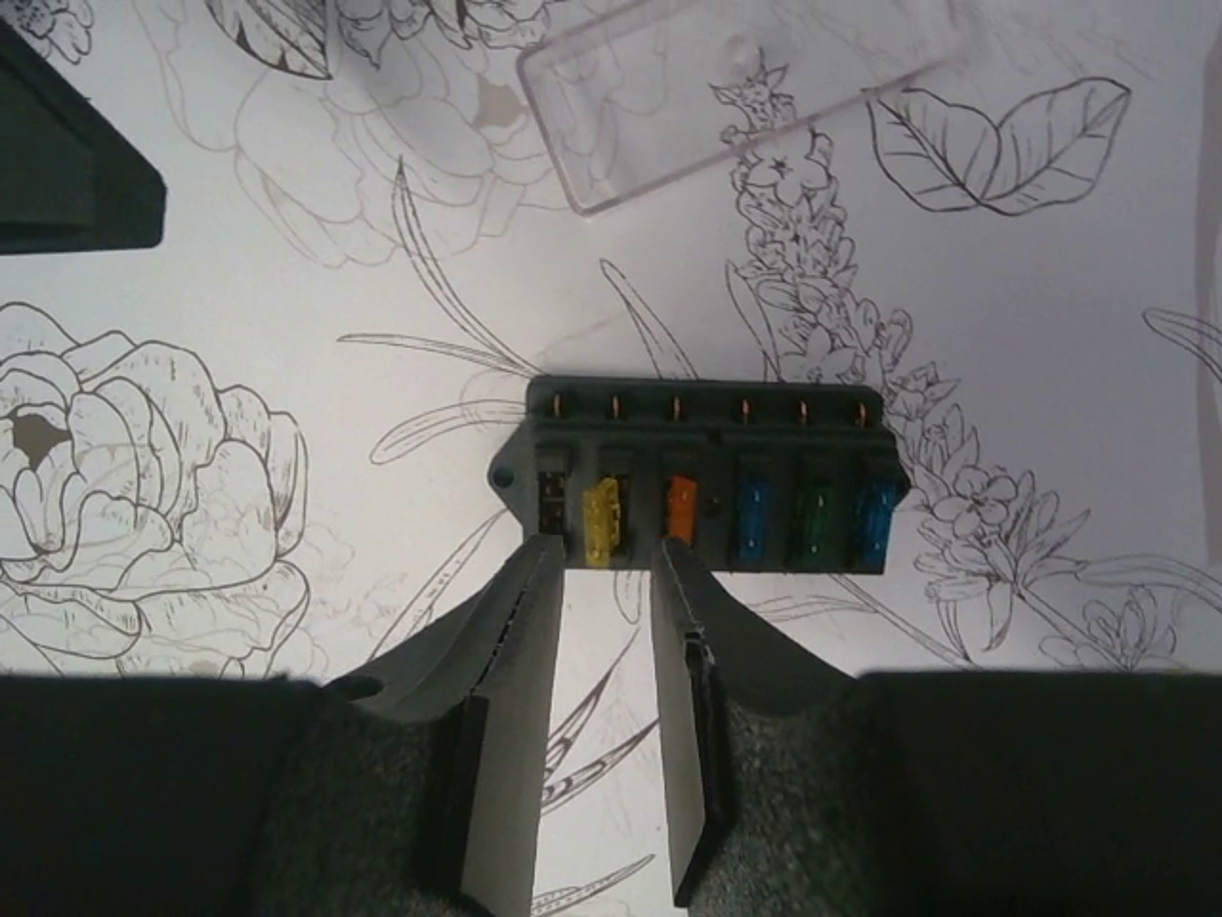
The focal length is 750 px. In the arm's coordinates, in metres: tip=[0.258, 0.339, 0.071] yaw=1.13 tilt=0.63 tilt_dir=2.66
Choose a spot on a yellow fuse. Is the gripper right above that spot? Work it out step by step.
Yellow fuse: pixel (600, 501)
Where the gripper would land: (589, 511)
Offset right in the image ≈ 0.003 m
Offset up in the image ≈ 0.003 m
Image right, in the arm's axes = (cos(yaw), sin(yaw)) = (cos(1.13), sin(1.13)) = (0.427, 0.904)
Image up, in the arm's axes = (-sin(yaw), cos(yaw)) = (-0.904, 0.427)
Move = offset right · image right + offset up · image up = 0.003 · (0.427, 0.904) + 0.003 · (-0.904, 0.427) = (-0.001, 0.004) m
Target = tip + move = (0.258, 0.339) + (-0.001, 0.004) = (0.257, 0.343) m
Length of the move = √((-0.001)² + 0.004²) = 0.004 m
Lined up (within 0.02 m)? 0.004 < 0.02, so yes
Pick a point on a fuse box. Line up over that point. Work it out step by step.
Fuse box: pixel (774, 476)
Where the gripper would land: (589, 511)
Offset right in the image ≈ 0.044 m
Offset up in the image ≈ 0.007 m
Image right, in the arm's axes = (cos(yaw), sin(yaw)) = (cos(1.13), sin(1.13)) = (0.427, 0.904)
Image up, in the arm's axes = (-sin(yaw), cos(yaw)) = (-0.904, 0.427)
Move = offset right · image right + offset up · image up = 0.044 · (0.427, 0.904) + 0.007 · (-0.904, 0.427) = (0.012, 0.043) m
Target = tip + move = (0.258, 0.339) + (0.012, 0.043) = (0.270, 0.382) m
Length of the move = √(0.012² + 0.043²) = 0.045 m
Already lined up (within 0.02 m)? 0.045 ≥ 0.02, so no
